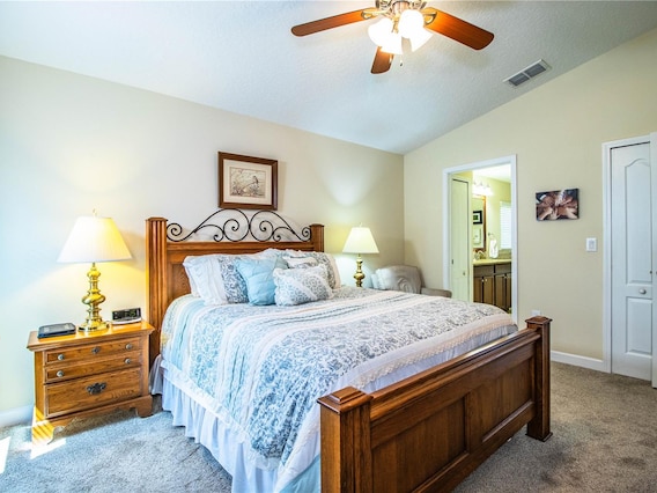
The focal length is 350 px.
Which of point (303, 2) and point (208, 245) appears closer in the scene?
point (303, 2)

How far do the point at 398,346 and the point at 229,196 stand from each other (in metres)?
2.34

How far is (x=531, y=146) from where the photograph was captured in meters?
3.75

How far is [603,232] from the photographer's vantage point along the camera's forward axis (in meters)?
3.30

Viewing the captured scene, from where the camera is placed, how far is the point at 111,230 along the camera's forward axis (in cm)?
247

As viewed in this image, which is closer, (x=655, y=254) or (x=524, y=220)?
(x=655, y=254)

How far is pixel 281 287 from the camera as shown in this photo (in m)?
2.53

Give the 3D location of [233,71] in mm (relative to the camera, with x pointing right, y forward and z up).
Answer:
(-757, 2795, 1392)

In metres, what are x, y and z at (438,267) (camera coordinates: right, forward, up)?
(1.46, 4.63, -0.28)

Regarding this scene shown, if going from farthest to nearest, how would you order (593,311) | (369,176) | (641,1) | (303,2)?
1. (369,176)
2. (593,311)
3. (641,1)
4. (303,2)

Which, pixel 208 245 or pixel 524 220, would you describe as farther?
pixel 524 220

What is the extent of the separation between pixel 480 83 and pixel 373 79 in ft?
3.76

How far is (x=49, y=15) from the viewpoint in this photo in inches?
83.4

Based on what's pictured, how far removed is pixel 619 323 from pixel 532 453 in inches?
77.9

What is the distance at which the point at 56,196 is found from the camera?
101 inches

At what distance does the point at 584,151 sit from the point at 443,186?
154 cm

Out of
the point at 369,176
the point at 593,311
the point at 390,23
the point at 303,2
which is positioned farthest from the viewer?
the point at 369,176

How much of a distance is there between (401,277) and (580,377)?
202 centimetres

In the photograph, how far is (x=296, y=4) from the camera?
224cm

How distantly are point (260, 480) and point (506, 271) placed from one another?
549 cm

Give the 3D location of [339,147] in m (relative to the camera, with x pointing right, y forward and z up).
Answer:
(0.13, 4.22, 1.19)

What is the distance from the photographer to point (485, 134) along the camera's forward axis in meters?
4.11

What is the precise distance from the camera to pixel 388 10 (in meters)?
1.89
